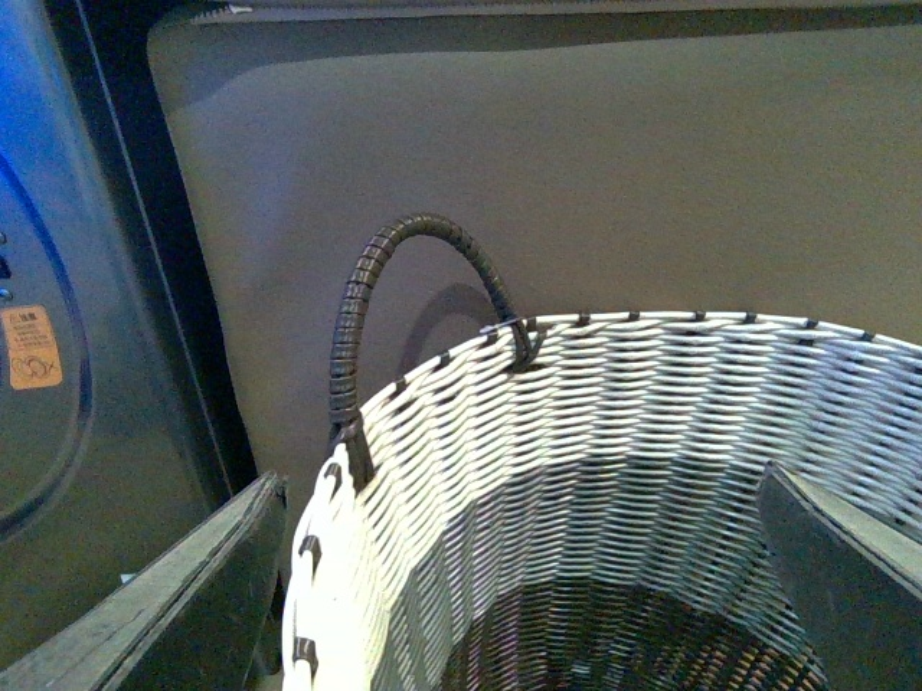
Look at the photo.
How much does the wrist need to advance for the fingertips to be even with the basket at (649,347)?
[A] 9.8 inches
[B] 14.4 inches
[A] 9.8 inches
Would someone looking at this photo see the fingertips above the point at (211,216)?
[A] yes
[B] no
[B] no
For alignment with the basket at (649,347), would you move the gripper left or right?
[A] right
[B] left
[A] right
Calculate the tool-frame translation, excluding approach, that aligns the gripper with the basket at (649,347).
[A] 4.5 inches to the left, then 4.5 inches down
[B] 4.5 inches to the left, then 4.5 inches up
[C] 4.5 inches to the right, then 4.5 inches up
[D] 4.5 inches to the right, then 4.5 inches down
[D] 4.5 inches to the right, then 4.5 inches down
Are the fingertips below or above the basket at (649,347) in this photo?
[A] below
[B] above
[A] below
